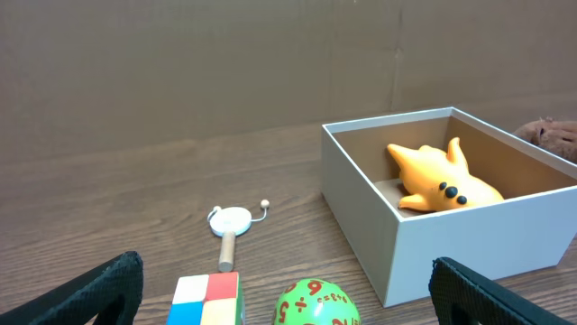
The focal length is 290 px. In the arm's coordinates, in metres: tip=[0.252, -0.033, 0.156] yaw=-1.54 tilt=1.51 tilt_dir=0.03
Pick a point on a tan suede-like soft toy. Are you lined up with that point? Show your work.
Tan suede-like soft toy: at (552, 134)
Spot straight below the gripper: below the picture
Gap right in the picture: about 0.296 m
Gap up in the picture: about 0.236 m
Picture right, in the arm's axes = (cos(yaw), sin(yaw)) = (cos(-1.54), sin(-1.54)) = (0.031, -1.000)
Picture up, in the arm's axes = (-sin(yaw), cos(yaw)) = (1.000, 0.031)
Move = gap right * picture right + gap up * picture up = 0.296 * (0.031, -1.000) + 0.236 * (1.000, 0.031) = (0.245, -0.289) m
New position = tip + move = (0.252, -0.033) + (0.245, -0.289) = (0.497, -0.322) m
Length of the move = sqrt(0.245^2 + (-0.289)^2) = 0.379 m
Lined up (within 0.02 m)? 0.379 >= 0.02, so no
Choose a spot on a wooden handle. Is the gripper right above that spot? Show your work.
Wooden handle: at (227, 246)
Spot straight below the gripper: below the picture
Gap right in the picture: about -0.073 m
Gap up in the picture: about 0.163 m
Picture right, in the arm's axes = (cos(yaw), sin(yaw)) = (cos(-1.54), sin(-1.54)) = (0.031, -1.000)
Picture up, in the arm's axes = (-sin(yaw), cos(yaw)) = (1.000, 0.031)
Move = gap right * picture right + gap up * picture up = -0.073 * (0.031, -1.000) + 0.163 * (1.000, 0.031) = (0.161, 0.078) m
New position = tip + move = (0.252, -0.033) + (0.161, 0.078) = (0.413, 0.045) m
Length of the move = sqrt(0.161^2 + 0.078^2) = 0.179 m
Lined up (within 0.02 m)? 0.179 >= 0.02, so no
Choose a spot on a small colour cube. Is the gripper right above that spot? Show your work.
Small colour cube: at (207, 301)
Spot straight below the gripper: below the picture
Gap right in the picture: about -0.067 m
Gap up in the picture: about 0.074 m
Picture right, in the arm's axes = (cos(yaw), sin(yaw)) = (cos(-1.54), sin(-1.54)) = (0.031, -1.000)
Picture up, in the arm's axes = (-sin(yaw), cos(yaw)) = (1.000, 0.031)
Move = gap right * picture right + gap up * picture up = -0.067 * (0.031, -1.000) + 0.074 * (1.000, 0.031) = (0.072, 0.069) m
New position = tip + move = (0.252, -0.033) + (0.072, 0.069) = (0.324, 0.036) m
Length of the move = sqrt(0.072^2 + 0.069^2) = 0.100 m
Lined up (within 0.02 m)? 0.100 >= 0.02, so no
